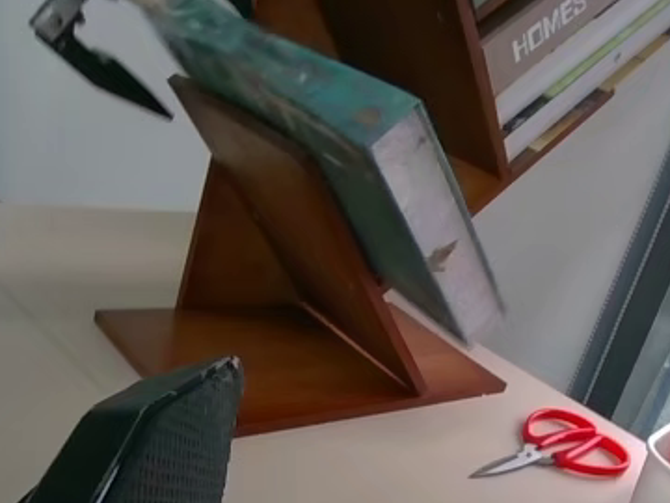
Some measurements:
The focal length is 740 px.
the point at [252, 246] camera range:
61.4 cm
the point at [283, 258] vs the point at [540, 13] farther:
The point at [283, 258]
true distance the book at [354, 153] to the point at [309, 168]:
6.5 cm
